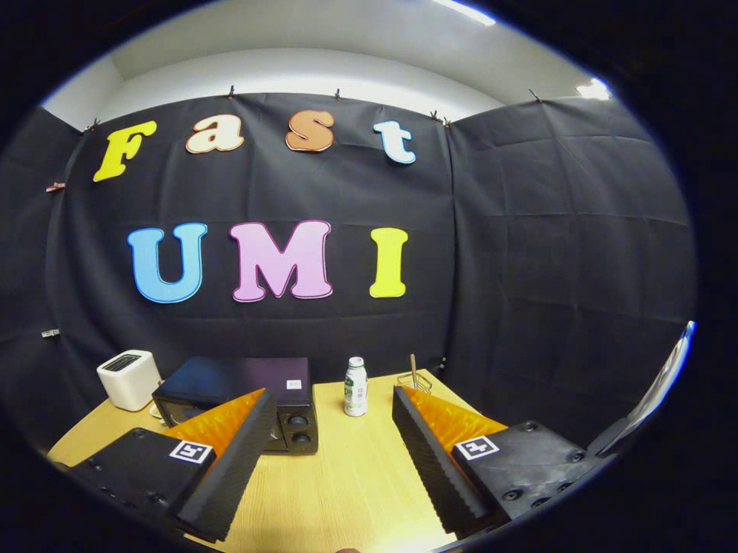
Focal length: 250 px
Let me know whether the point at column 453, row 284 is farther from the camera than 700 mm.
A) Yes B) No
A)
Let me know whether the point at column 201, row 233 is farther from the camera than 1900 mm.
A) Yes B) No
B)
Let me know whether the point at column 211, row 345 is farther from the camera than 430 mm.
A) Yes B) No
A)
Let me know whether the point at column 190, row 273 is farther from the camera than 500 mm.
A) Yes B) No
A)
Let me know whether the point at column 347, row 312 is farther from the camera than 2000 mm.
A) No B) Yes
A)
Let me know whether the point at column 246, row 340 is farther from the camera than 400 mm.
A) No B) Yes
B)
